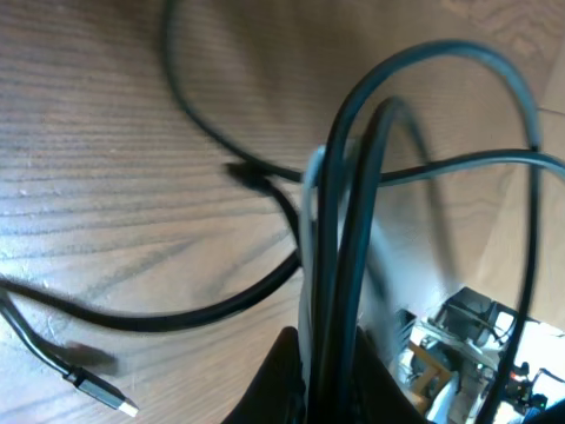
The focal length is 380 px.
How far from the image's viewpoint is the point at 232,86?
212 mm

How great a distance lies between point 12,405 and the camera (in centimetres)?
19.8

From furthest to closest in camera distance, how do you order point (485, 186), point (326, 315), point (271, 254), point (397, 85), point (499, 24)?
point (485, 186) → point (499, 24) → point (397, 85) → point (271, 254) → point (326, 315)

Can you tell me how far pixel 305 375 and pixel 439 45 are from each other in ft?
1.171

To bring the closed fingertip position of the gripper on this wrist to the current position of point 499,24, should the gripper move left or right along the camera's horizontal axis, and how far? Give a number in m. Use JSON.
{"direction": "right", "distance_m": 0.243}

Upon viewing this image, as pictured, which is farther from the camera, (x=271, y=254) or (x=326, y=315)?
(x=271, y=254)

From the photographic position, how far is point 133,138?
0.187m

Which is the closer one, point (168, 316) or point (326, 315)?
point (326, 315)

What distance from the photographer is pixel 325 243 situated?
0.086 m

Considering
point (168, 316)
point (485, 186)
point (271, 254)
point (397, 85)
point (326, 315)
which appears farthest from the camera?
point (485, 186)

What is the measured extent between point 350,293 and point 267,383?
0.078ft

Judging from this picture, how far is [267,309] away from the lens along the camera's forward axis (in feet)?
1.029

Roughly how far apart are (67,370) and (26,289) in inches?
2.21

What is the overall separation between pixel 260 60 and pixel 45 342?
0.182 m

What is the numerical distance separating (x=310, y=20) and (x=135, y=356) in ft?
0.749

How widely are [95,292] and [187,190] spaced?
7.0cm

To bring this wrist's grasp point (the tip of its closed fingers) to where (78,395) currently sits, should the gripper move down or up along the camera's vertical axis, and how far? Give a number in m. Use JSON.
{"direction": "down", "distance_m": 0.067}

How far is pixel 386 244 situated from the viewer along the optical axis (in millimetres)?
432

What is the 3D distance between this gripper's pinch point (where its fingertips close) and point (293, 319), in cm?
26.1

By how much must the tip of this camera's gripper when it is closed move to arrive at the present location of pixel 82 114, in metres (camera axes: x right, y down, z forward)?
(-0.092, -0.075, 0.074)

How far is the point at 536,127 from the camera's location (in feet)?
2.274

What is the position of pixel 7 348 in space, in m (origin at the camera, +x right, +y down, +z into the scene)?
(-0.125, 0.062, 0.186)

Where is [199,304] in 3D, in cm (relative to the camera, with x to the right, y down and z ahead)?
(-5.4, 6.1, 26.0)

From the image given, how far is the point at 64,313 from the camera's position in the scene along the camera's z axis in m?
0.198

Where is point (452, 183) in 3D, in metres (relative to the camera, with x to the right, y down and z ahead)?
(0.235, -0.040, 0.506)

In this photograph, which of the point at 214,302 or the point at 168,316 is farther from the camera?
the point at 214,302

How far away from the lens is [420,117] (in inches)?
14.70
